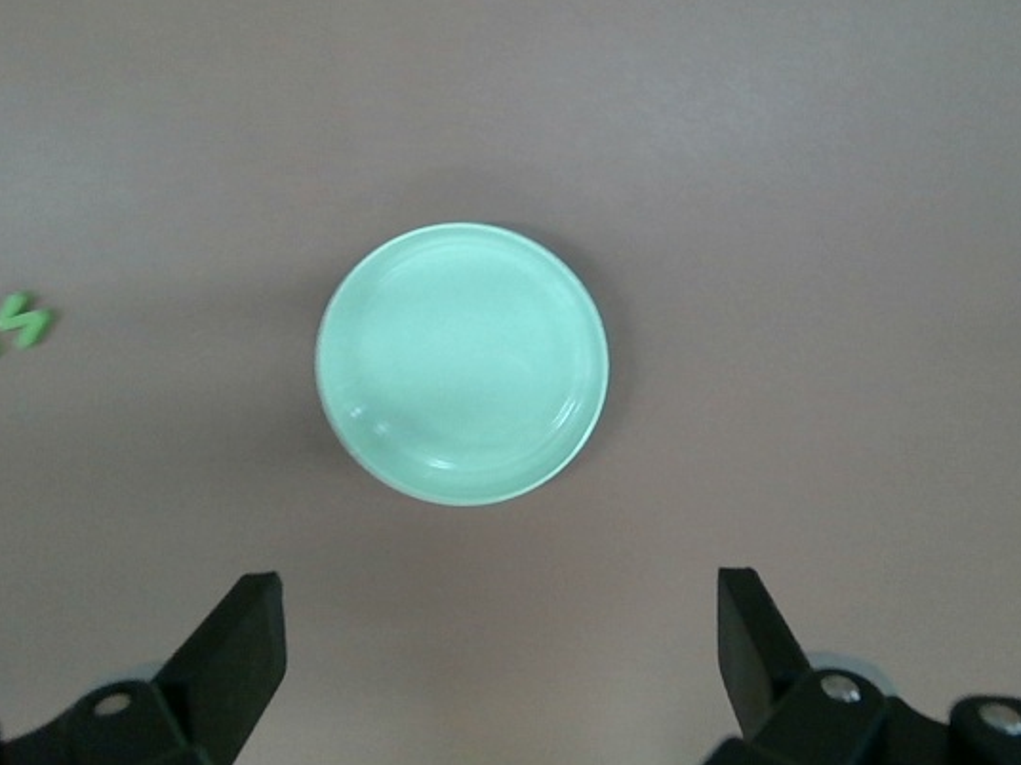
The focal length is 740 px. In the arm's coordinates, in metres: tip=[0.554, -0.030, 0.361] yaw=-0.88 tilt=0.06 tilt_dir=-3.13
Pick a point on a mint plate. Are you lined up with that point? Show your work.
Mint plate: pixel (460, 364)
Where the gripper would land: (549, 315)
Gap right in the picture ≈ -0.064 m
Gap up in the picture ≈ -0.035 m
Picture right, in the arm's axes = (cos(yaw), sin(yaw)) = (cos(-0.88), sin(-0.88)) = (0.637, -0.771)
Picture up, in the arm's axes = (-sin(yaw), cos(yaw)) = (0.771, 0.637)
Move = gap right * picture right + gap up * picture up = -0.064 * (0.637, -0.771) + (-0.035) * (0.771, 0.637) = (-0.068, 0.027) m
Target = tip + move = (0.554, -0.030) + (-0.068, 0.027) = (0.486, -0.003) m
Length of the move = sqrt((-0.068)^2 + 0.027^2) = 0.073 m
Lined up (within 0.02 m)? 0.073 >= 0.02, so no
